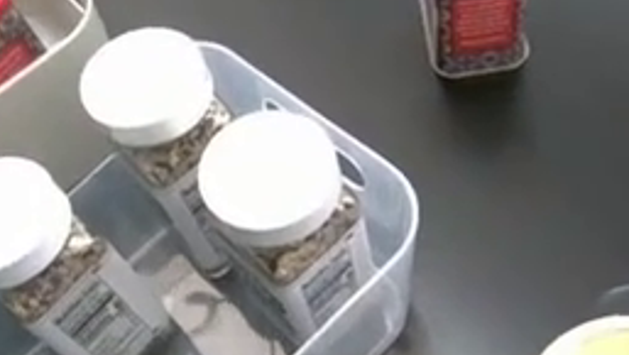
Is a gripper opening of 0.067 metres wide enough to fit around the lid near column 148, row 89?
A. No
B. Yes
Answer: B
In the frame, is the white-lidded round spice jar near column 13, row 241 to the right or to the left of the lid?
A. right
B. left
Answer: B
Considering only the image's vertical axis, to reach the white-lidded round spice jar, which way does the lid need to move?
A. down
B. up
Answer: A
